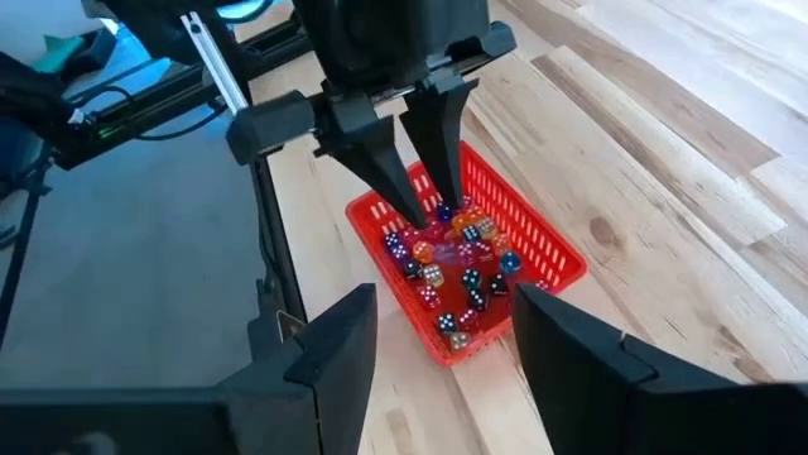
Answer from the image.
left/right shift for the die at x=509, y=260 = 0.064 meters right
the dice at x=472, y=278 from gripper fingertips = 0.214 meters
distance from fingertips to the basket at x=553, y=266 = 0.203 meters
